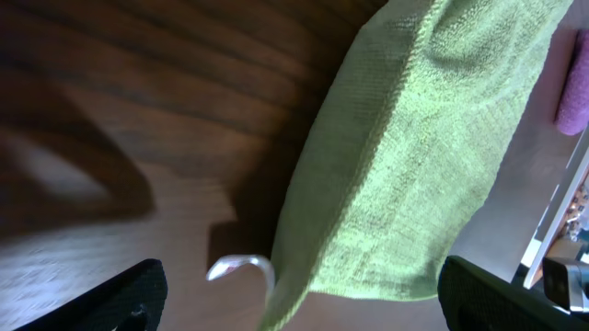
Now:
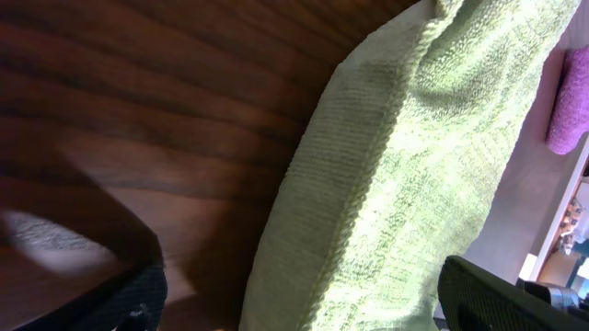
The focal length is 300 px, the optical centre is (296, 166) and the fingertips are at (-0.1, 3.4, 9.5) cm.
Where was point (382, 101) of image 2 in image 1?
[401, 52]
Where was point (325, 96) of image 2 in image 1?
[350, 52]
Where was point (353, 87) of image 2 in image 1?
[377, 42]
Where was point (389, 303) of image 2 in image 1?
[398, 259]
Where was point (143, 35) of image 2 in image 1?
out of view
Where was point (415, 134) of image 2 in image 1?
[427, 94]
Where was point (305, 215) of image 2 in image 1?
[326, 160]
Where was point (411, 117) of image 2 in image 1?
[424, 77]
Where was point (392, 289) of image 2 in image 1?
[401, 245]
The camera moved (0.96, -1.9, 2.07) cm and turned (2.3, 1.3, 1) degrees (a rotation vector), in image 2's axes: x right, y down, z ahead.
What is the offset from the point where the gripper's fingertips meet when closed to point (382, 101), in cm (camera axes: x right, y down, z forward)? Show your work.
Same point in image 1: (401, 52)
Lens distortion: small
Without the rotation = (401, 52) rotated by (-2.3, -1.3, -1) degrees = (390, 65)
Shift in y = 65 - 101 = -36 px
Pixels from centre = 65 - 166 = -101 px
Depth = (focal length · move down - pixels from centre · move ahead) / shift = (300 · (-1.9) - (-101) · 2.07) / (-36) = (-570 - (-209.07)) / (-36) = -360.93 / (-36) = 10.0 cm
Right of the camera = (x - centre x) · depth / focal length = (382 - 296) · 10.0 / 300 = 2.9 cm
Down from the camera = (y - centre y) · depth / focal length = (101 - 166) · 10.0 / 300 = -2.2 cm
From the fingertips = (right, down, depth) - fingertips = (2.9, -2.2, 10.0) - (-0.1, 3.4, 9.5) = (3.0, -5.6, 0.5) cm
Between the fingers? no
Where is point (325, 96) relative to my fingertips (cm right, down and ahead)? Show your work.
Same point in image 1: (350, 52)
Lens distortion: small
Without the rotation = (350, 52) rotated by (-2.3, -1.3, -1) degrees = (340, 65)
Shift in y = 65 - 96 = -31 px
Pixels from centre = 65 - 166 = -101 px
Depth = (focal length · move down - pixels from centre · move ahead) / shift = (300 · (-1.9) - (-101) · 2.07) / (-31) = (-570 - (-209.07)) / (-31) = -360.93 / (-31) = 11.6 cm
Right of the camera = (x - centre x) · depth / focal length = (325 - 296) · 11.6 / 300 = 1.1 cm
Down from the camera = (y - centre y) · depth / focal length = (96 - 166) · 11.6 / 300 = -2.7 cm
From the fingertips = (right, down, depth) - fingertips = (1.1, -2.7, 11.6) - (-0.1, 3.4, 9.5) = (1.2, -6.1, 2.1) cm
Between the fingers? no
